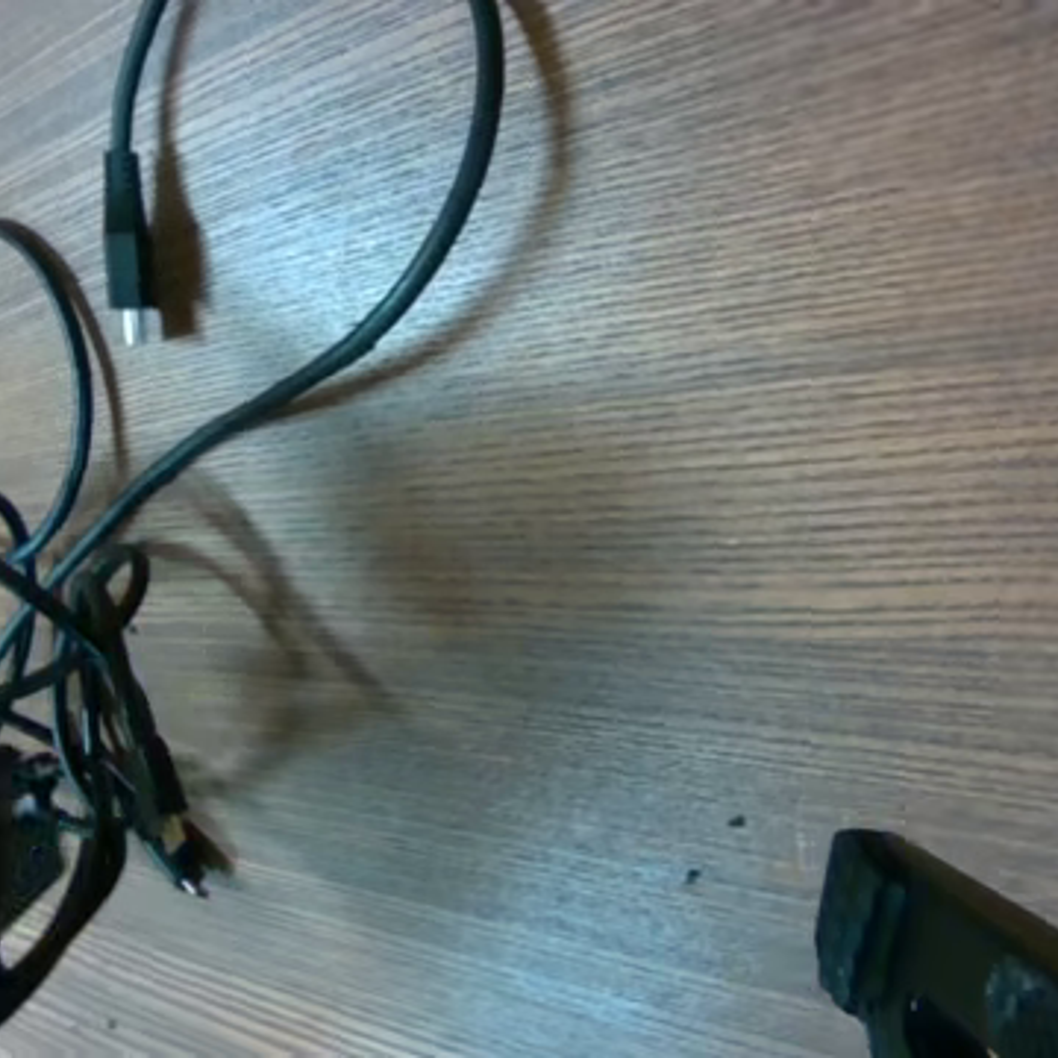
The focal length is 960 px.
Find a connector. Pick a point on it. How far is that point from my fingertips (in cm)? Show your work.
Where the fingertips would meet: pixel (423, 876), depth: about 9.5 cm
Connector: pixel (124, 216), depth: about 26.1 cm
Forward = object depth - fingertip depth = 26.1 - 9.5 = 16.6 cm
Right of the fingertips: about -8.2 cm
Down from the fingertips: about -12.0 cm
Distance = sqrt(forward^2 + right^2 + down^2) = sqrt(16.6^2 + (-8.2)^2 + (-12.0)^2) = 22.1 cm
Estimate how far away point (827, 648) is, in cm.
18.7
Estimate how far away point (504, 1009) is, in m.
0.256
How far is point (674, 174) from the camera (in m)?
0.184
